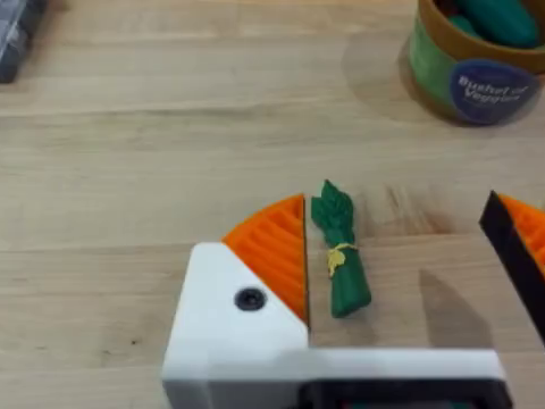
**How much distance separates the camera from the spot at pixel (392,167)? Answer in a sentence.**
The spot at pixel (392,167) lies at roughly 24.1 cm from the camera.

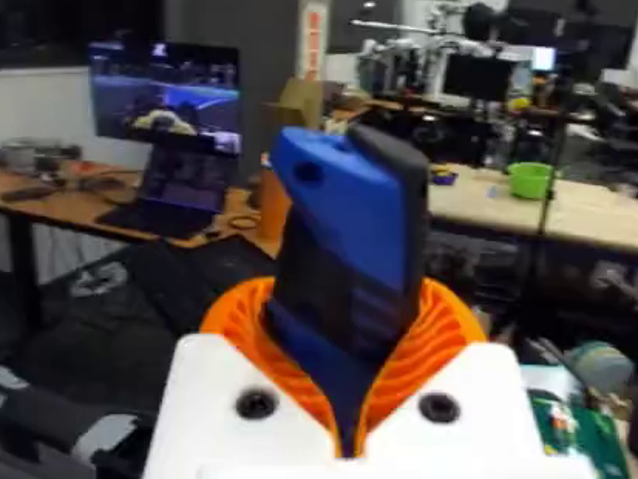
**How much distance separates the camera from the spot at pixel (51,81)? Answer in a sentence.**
The spot at pixel (51,81) lies at roughly 258.9 cm from the camera.

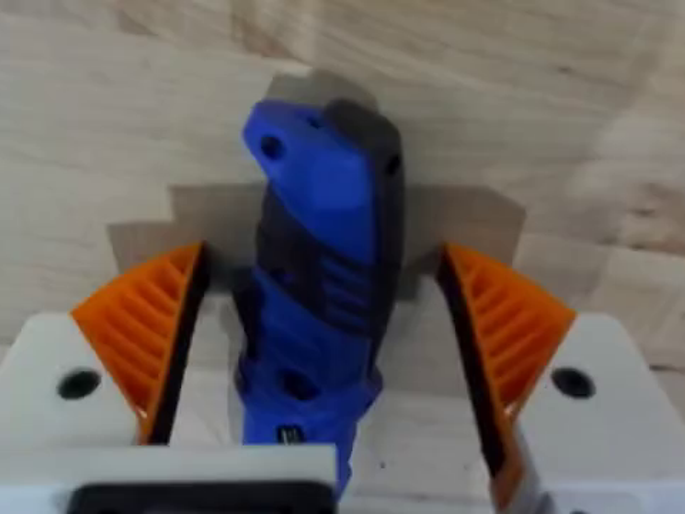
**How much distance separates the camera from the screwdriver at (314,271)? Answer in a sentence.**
The screwdriver at (314,271) lies at roughly 17.6 cm from the camera.

